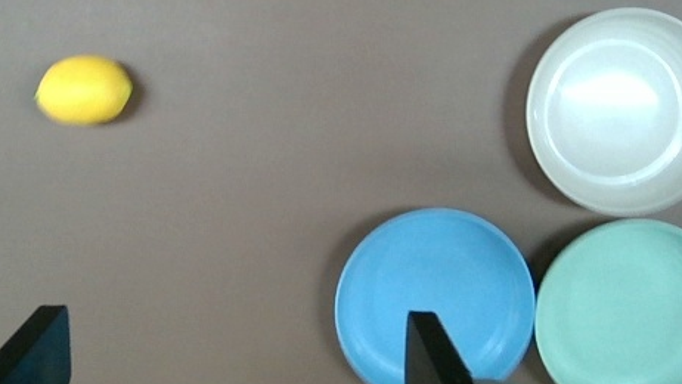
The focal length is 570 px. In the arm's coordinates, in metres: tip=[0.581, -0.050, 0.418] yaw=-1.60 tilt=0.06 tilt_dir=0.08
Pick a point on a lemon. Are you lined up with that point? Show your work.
Lemon: pixel (84, 90)
Spot straight below the gripper: (268, 173)
Gap right in the image ≈ -0.168 m
Gap up in the image ≈ 0.085 m
Image right, in the arm's axes = (cos(yaw), sin(yaw)) = (cos(-1.60), sin(-1.60)) = (-0.029, -1.000)
Image up, in the arm's axes = (-sin(yaw), cos(yaw)) = (1.000, -0.029)
Move = gap right · image right + gap up · image up = -0.168 · (-0.029, -1.000) + 0.085 · (1.000, -0.029) = (0.090, 0.166) m
New position = tip + move = (0.581, -0.050) + (0.090, 0.166) = (0.671, 0.116) m
Distance to move = √(0.090² + 0.166²) = 0.189 m
Lined up (within 0.02 m)? 0.189 ≥ 0.02, so no
